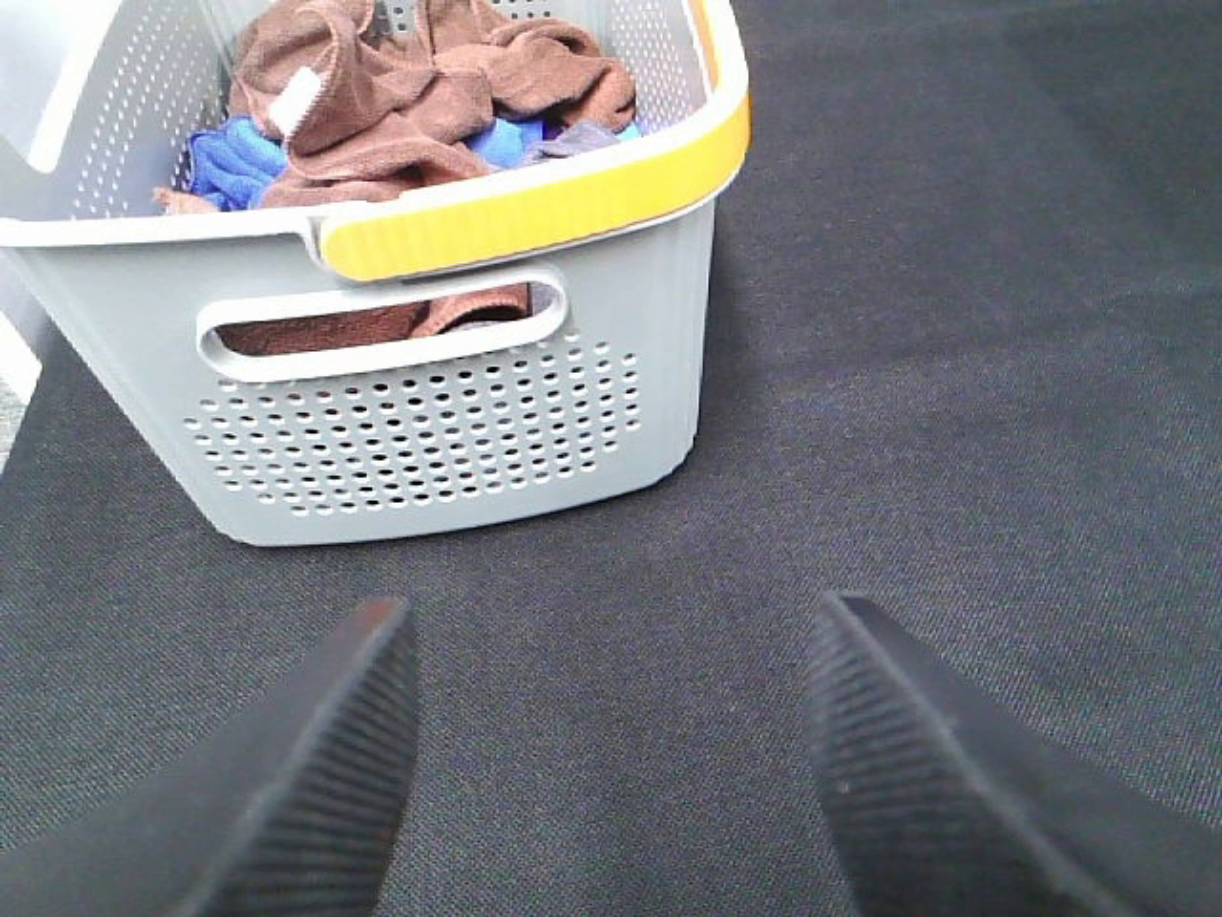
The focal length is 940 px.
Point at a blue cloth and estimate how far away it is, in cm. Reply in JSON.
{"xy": [235, 161], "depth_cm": 48.1}
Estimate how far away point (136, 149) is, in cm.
44.5
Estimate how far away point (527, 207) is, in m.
0.278
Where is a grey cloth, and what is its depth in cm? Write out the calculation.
Pixel: (587, 134)
Edge pixels: (524, 154), (608, 129)
Size in pixels = √((608 - 524)² + (154 - 129)²) = 88 px
Actual size ≈ 4.9 cm
Distance from the camera = focal length · actual size / size in pixels = 940 · 4.9 / 88 = 52.3 cm
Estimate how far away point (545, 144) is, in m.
0.516
